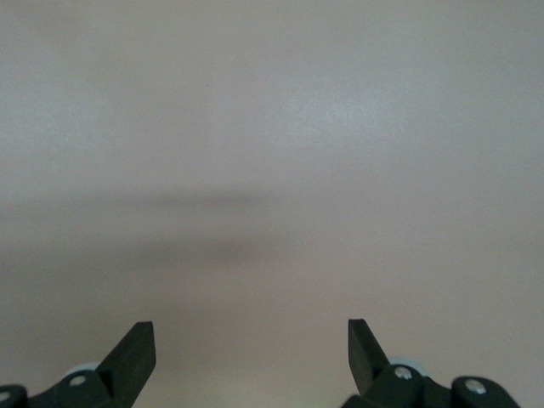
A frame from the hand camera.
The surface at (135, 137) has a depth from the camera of 57.6 cm.
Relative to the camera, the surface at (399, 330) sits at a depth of 62.1 cm.
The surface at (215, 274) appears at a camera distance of 61.3 cm.
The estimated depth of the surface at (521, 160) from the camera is 56.3 cm.
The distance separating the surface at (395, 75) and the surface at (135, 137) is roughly 45.9 cm.
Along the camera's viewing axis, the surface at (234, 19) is 54.0 cm out.
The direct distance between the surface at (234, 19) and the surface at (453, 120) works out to 40.6 cm.
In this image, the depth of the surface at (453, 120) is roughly 55.6 cm.
